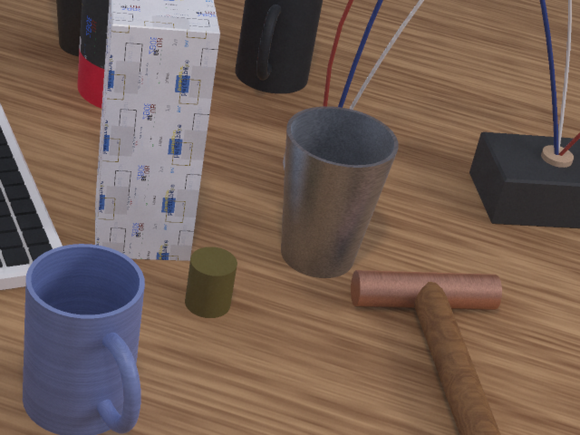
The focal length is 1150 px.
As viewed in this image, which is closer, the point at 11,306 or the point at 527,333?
the point at 11,306

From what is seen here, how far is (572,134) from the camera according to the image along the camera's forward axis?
1120 millimetres

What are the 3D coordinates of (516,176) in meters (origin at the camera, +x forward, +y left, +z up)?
(0.949, -0.187, 0.034)

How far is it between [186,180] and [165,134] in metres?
0.042

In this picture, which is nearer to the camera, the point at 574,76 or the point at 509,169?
the point at 509,169

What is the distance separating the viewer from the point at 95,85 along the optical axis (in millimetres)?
1014

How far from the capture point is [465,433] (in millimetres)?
738

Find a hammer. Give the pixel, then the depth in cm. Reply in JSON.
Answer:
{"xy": [440, 329], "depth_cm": 80.8}

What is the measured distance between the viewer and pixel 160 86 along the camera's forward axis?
2.534 ft

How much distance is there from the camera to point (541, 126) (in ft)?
3.686

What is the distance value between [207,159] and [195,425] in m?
0.313

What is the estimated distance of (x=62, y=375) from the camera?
677 mm

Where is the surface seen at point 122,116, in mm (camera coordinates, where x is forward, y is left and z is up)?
(782, 114, 69)

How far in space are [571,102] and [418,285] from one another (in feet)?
1.368

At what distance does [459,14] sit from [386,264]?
1.645 feet

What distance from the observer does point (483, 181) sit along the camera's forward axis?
99.1 cm

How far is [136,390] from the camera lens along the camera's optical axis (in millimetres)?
652

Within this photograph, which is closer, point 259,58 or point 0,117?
point 0,117
